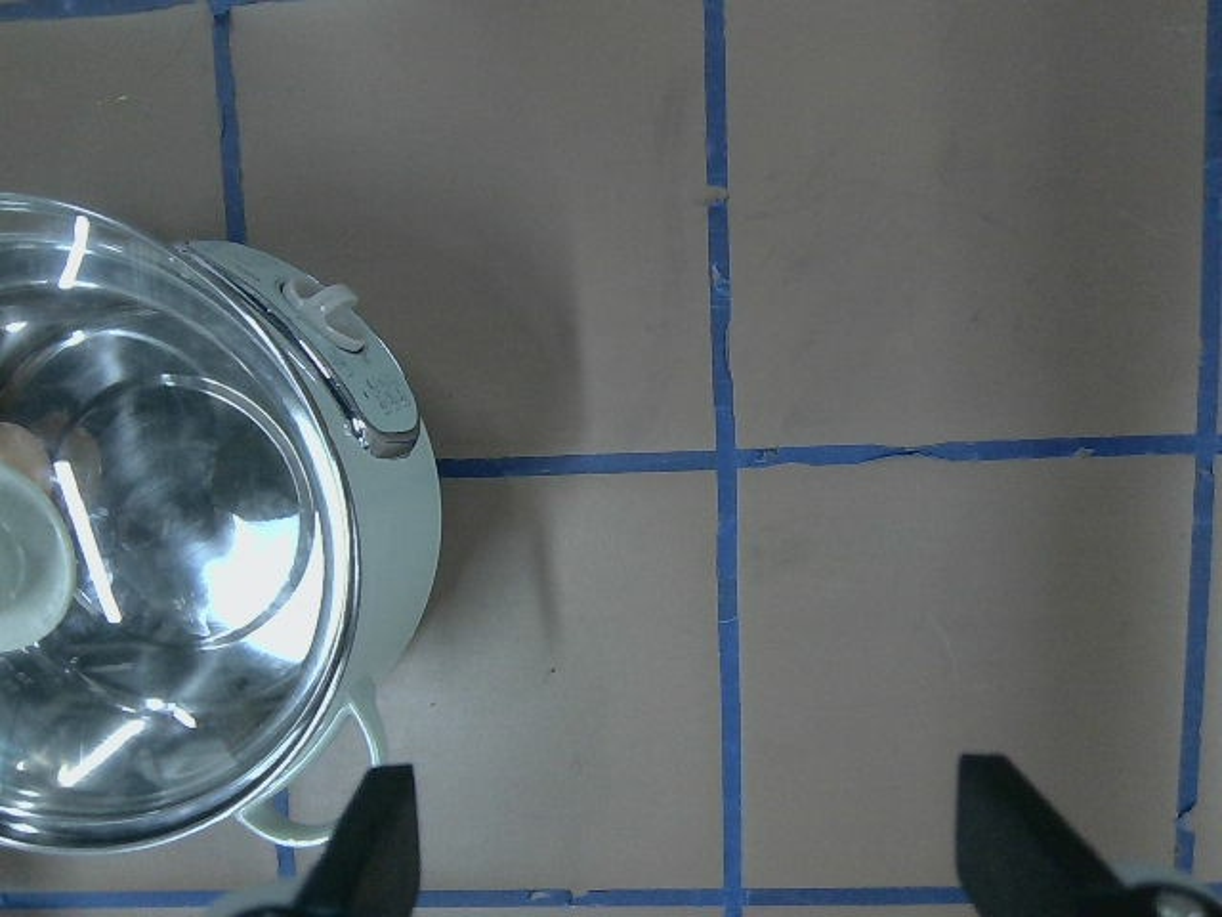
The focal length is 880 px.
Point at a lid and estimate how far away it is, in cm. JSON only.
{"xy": [180, 679], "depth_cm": 41.7}
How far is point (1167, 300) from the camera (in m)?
0.425
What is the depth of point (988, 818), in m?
0.133
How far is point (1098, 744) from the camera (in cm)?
45.1
